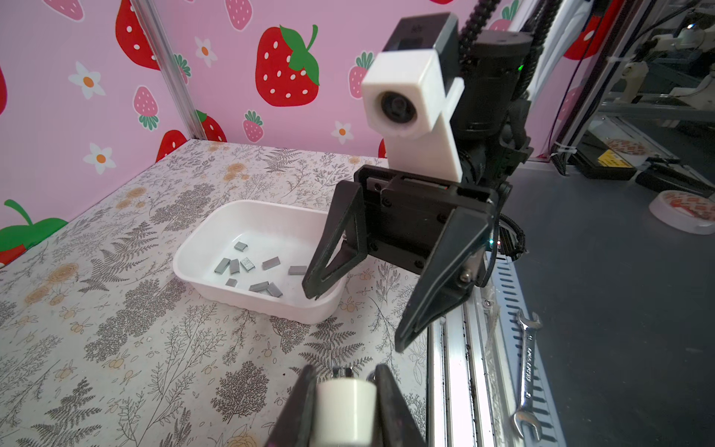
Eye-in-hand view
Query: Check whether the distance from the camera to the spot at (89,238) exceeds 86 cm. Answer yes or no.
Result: No
